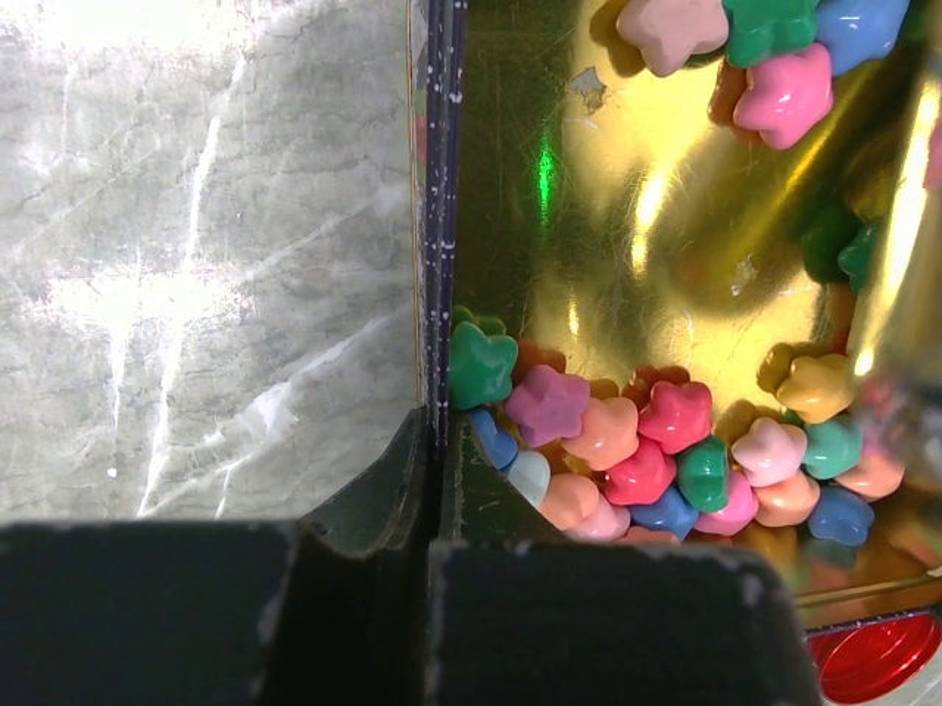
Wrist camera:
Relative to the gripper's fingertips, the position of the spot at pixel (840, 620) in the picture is lower.
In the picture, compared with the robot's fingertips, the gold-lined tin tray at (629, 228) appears higher.
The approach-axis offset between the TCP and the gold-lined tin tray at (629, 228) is 0.043 meters.
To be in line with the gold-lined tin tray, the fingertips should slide 0.048 meters to the right.
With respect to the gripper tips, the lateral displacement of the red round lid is 0.194 meters to the right.
